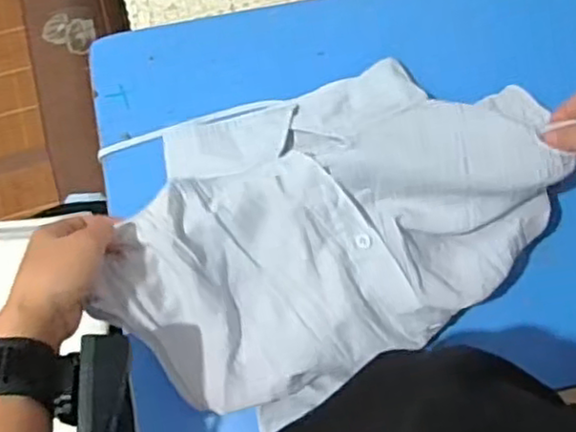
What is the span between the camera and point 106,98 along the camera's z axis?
624 millimetres

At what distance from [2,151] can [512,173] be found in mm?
779

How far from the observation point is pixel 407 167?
0.512 m

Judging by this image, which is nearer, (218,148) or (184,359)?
(184,359)

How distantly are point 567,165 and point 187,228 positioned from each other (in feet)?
0.976

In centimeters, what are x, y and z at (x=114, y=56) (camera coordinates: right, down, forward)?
(-16.0, -14.8, 63.4)

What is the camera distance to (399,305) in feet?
1.705

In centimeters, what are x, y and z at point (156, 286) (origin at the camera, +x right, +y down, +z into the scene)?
(-10.0, 5.5, 52.2)

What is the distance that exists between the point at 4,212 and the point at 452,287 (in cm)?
71.2

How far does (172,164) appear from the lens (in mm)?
594

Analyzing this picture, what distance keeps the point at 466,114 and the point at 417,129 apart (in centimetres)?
4.2

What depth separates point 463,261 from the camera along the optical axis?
0.529 metres

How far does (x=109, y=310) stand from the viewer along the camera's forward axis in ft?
1.701

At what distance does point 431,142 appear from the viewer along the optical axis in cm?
51.1

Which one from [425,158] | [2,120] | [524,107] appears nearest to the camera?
[425,158]

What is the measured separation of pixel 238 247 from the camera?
1.766ft

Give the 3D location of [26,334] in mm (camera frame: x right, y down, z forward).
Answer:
(-162, 74, 426)

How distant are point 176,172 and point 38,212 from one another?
0.457 meters

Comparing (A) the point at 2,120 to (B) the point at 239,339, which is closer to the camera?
(B) the point at 239,339

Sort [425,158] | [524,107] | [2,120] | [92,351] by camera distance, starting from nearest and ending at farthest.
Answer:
[92,351] → [425,158] → [524,107] → [2,120]

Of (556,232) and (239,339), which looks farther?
(556,232)

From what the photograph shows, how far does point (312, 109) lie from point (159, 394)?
11.01 inches

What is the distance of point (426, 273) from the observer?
525 millimetres
